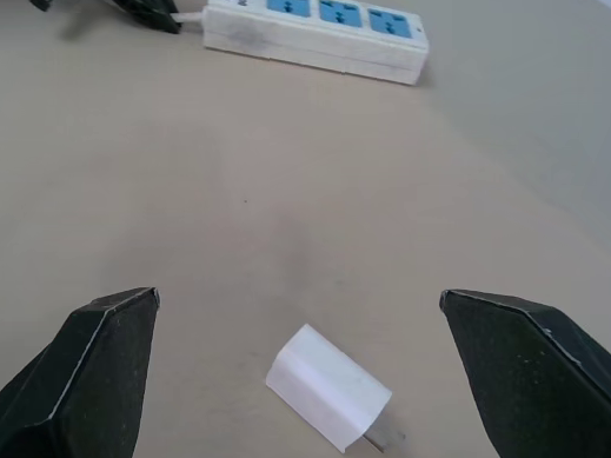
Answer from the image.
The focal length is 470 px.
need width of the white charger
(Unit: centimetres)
4
